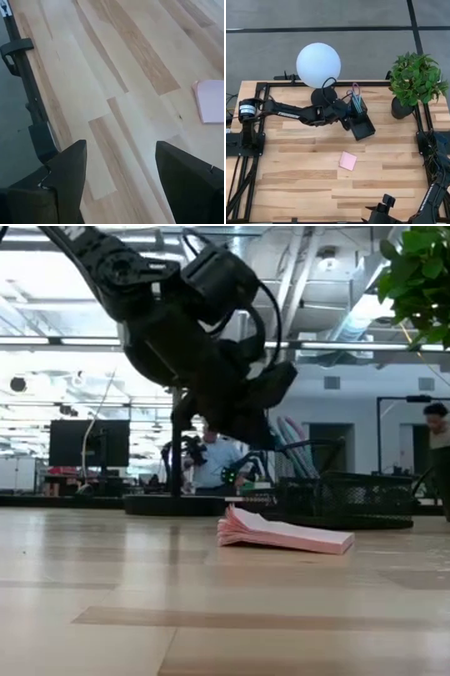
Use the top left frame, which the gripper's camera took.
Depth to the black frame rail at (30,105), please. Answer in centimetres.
31.6 centimetres
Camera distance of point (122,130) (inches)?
12.5 inches
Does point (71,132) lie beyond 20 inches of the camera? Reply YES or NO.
NO
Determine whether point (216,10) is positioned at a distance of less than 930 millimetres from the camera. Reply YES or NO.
YES
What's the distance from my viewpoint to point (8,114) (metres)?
1.183 metres
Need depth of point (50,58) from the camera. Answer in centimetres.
37.3 centimetres
